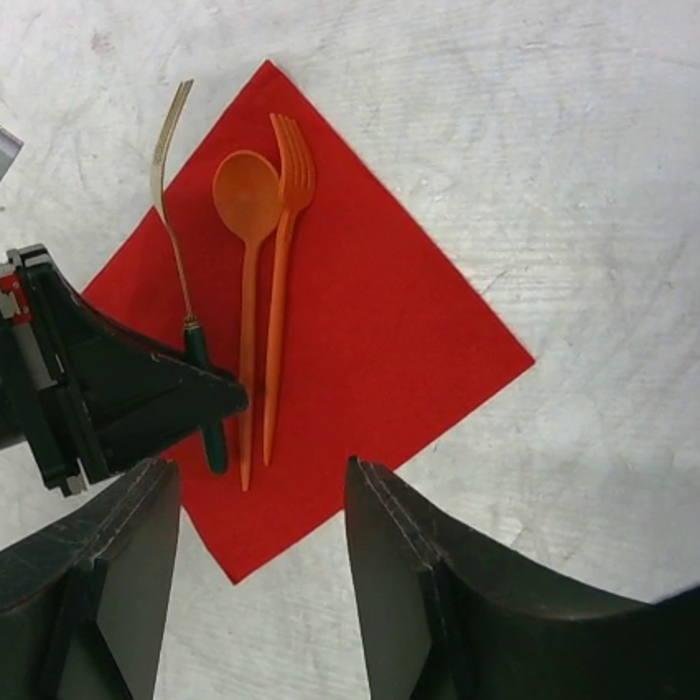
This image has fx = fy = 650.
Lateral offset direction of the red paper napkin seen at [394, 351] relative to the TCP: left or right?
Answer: Right
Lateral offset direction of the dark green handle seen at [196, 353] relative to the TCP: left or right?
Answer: Left
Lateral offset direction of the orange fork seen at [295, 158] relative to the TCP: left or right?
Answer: Right
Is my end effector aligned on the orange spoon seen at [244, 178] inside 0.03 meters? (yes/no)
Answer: No
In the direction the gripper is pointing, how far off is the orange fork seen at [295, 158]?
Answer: 20.2 centimeters
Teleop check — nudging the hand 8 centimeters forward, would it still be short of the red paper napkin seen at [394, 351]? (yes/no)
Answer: Yes
